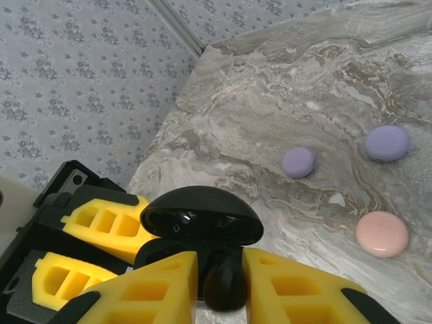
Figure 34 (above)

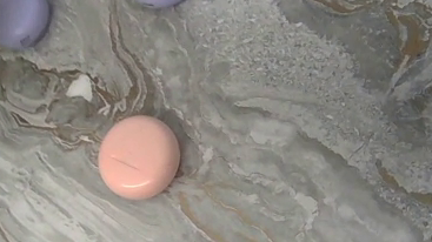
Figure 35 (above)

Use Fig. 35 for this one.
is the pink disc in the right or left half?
left

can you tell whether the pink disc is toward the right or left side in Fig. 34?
right

